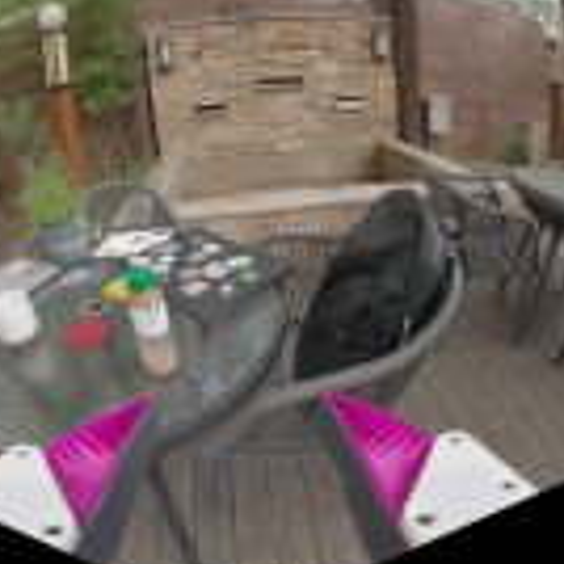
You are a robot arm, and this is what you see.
The white cup located at (14, 317) sits 0.5 m from the camera.
Along the camera's viewing axis, the plastic bottle located at (149, 326) is 0.5 m out.
In the depth comparison of the spot at (242, 465) and the stone fireplace wall located at (263, 73), the closer one is the spot at (242, 465).
The additional distance from the camera to the spot at (250, 39), beyond the spot at (69, 423), is 2.6 m.
